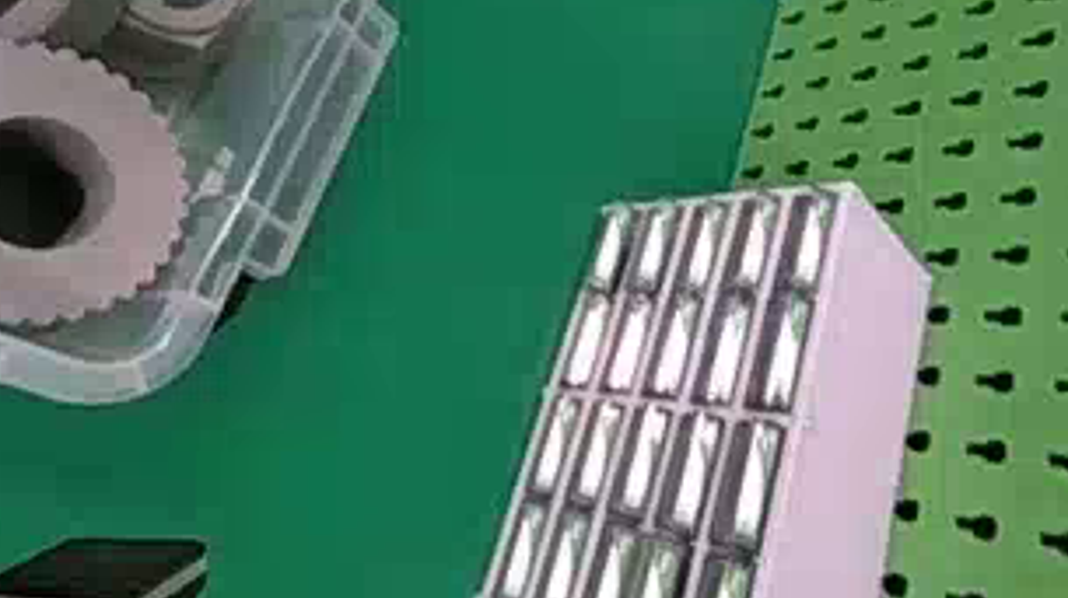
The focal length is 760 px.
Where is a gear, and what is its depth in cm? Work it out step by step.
Location: (36, 99)
Opposite edges: (66, 54), (66, 316)
Size in pixels = 316 - 54 = 262 px
Real size: about 10.0 cm
Depth = focal length * real size / size in pixels = 760 * 10.0 / 262 = 29.0 cm
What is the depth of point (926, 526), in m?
0.508
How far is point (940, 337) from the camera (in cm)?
56.0
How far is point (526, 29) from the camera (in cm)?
59.4
